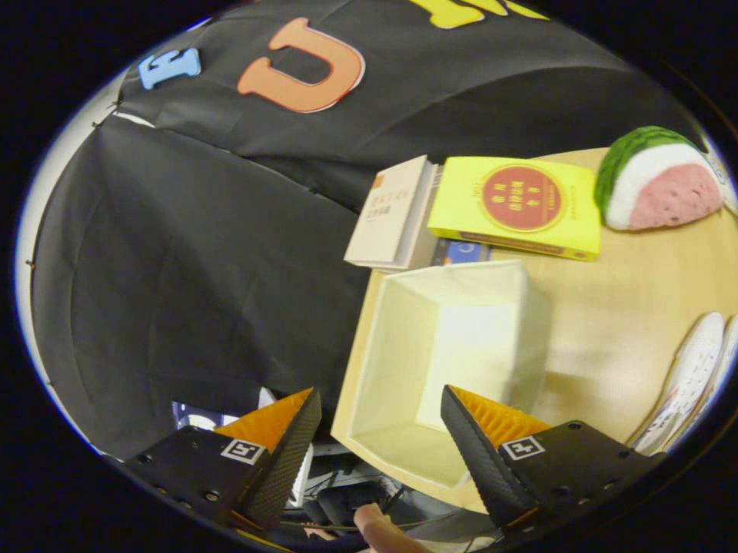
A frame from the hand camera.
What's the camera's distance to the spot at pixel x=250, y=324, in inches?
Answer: Seen from the camera, the spot at pixel x=250, y=324 lies at a depth of 33.1 in.
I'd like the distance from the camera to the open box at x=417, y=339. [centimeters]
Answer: Relative to the camera, the open box at x=417, y=339 sits at a depth of 39.5 cm.
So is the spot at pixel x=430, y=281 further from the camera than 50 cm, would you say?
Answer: No.
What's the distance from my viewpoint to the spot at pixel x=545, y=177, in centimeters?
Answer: The spot at pixel x=545, y=177 is at a depth of 28.6 cm.
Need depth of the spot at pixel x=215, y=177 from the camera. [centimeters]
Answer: The camera sees the spot at pixel x=215, y=177 at a depth of 67.7 cm.
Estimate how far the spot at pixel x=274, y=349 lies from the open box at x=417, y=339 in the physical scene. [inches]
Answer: The direct distance between the open box at x=417, y=339 and the spot at pixel x=274, y=349 works out to 27.7 in.
